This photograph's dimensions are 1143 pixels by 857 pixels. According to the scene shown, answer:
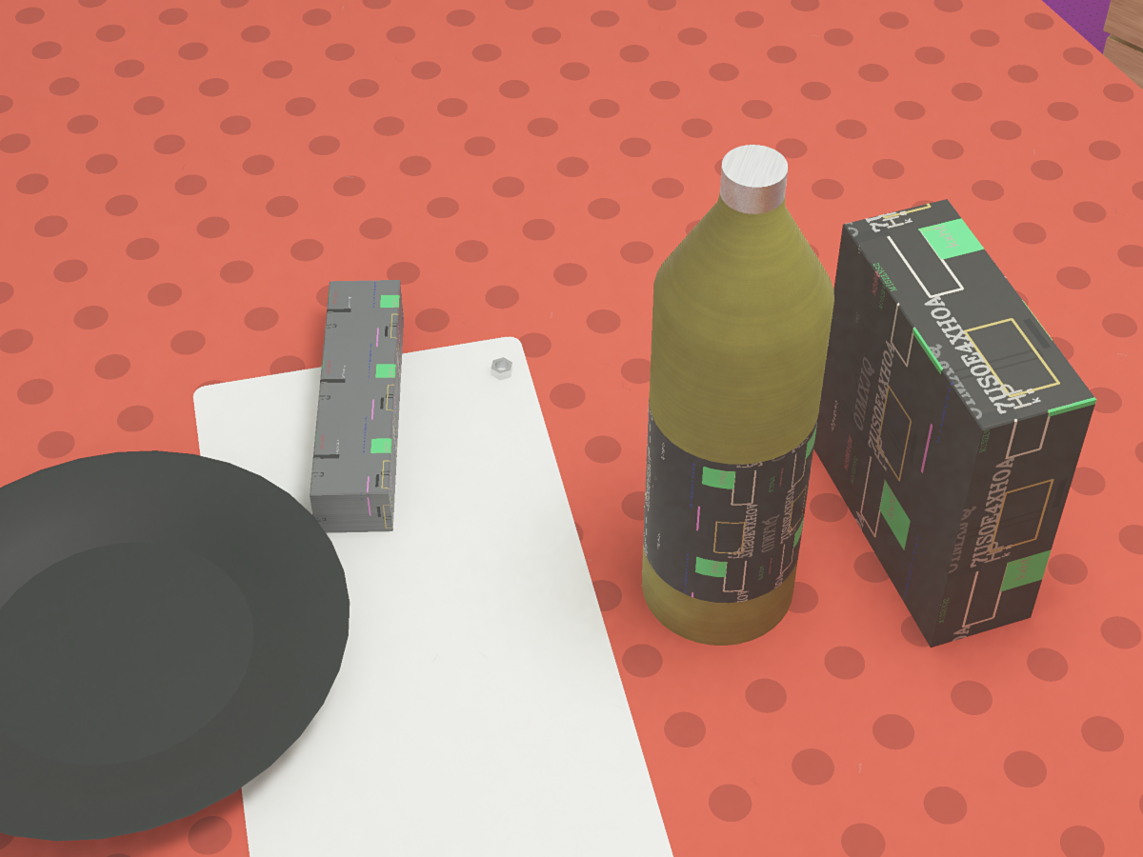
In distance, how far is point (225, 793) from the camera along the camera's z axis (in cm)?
94.8

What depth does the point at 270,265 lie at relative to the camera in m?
1.252

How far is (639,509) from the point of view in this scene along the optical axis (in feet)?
3.625

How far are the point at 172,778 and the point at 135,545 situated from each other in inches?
6.68

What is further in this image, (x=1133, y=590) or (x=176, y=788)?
(x=1133, y=590)

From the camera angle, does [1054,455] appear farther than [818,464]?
No

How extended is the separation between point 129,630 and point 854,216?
1.880 ft

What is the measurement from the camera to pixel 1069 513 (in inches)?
43.38

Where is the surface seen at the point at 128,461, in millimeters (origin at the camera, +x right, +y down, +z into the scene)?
(-266, 20, 1104)

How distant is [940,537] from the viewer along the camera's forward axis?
3.224 feet

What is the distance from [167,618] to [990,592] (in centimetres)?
46.2

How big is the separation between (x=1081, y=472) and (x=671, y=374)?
34.9cm

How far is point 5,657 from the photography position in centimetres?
102.8

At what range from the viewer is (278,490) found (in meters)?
1.086

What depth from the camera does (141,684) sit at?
3.333ft

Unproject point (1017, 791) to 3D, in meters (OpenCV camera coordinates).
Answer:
(0.236, 0.192, 0.973)

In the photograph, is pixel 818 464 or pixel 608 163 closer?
pixel 818 464
